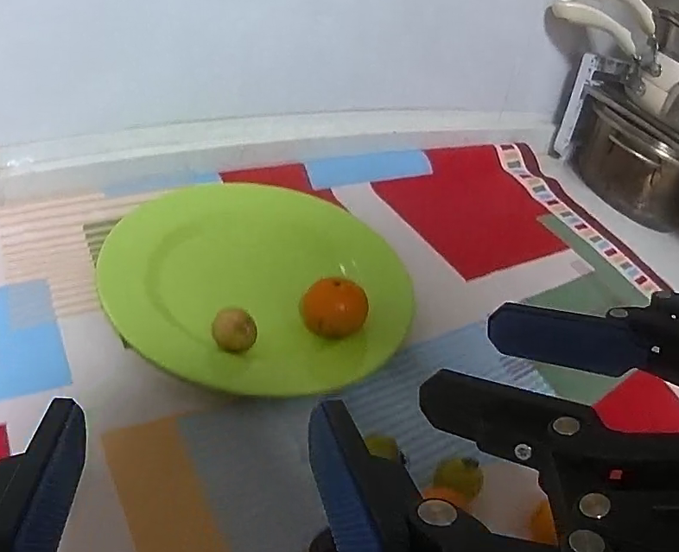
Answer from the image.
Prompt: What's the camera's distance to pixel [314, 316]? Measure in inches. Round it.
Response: 13

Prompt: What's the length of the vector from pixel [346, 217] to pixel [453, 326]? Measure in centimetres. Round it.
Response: 12

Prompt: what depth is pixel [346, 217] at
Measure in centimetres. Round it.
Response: 43

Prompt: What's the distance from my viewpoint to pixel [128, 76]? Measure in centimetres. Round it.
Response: 37

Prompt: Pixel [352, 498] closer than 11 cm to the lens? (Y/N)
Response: Y

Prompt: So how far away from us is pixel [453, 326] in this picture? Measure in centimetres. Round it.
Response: 39

